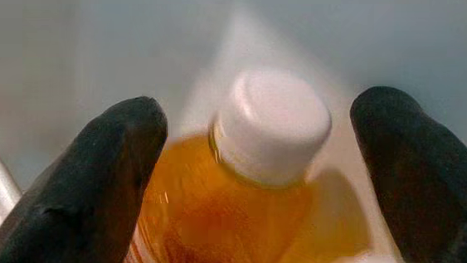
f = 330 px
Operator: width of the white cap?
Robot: 2.8 centimetres.
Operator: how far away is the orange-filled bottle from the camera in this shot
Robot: 8.6 centimetres.
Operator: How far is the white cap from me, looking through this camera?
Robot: 8.1 centimetres.
